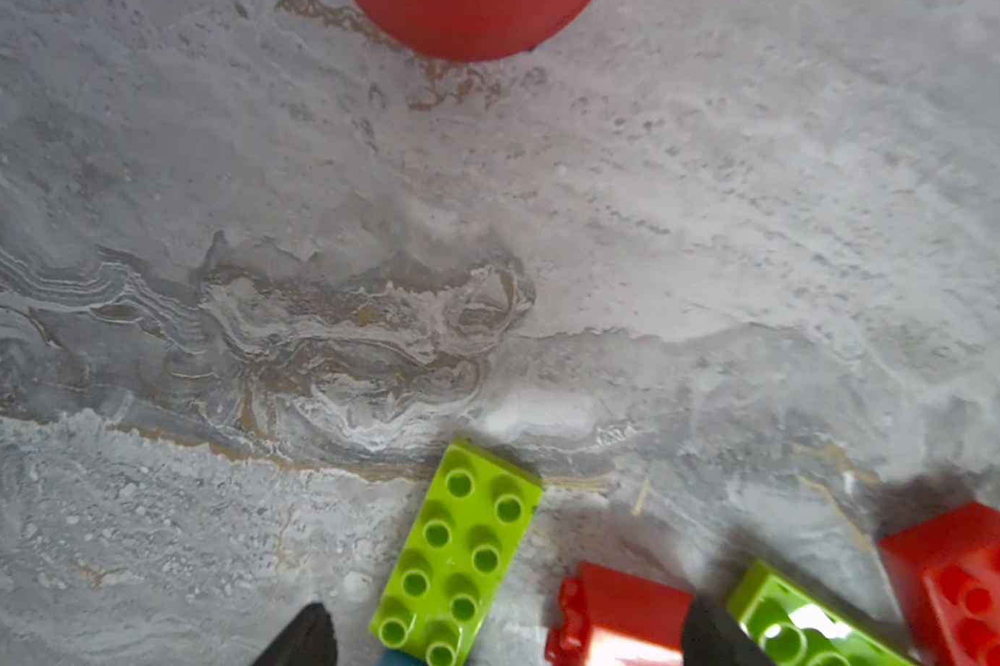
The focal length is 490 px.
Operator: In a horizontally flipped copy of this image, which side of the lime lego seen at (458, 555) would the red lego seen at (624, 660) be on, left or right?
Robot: left
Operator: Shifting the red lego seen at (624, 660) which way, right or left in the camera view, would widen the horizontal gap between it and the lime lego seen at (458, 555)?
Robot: right
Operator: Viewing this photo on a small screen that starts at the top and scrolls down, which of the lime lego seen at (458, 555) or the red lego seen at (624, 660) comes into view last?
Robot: the red lego
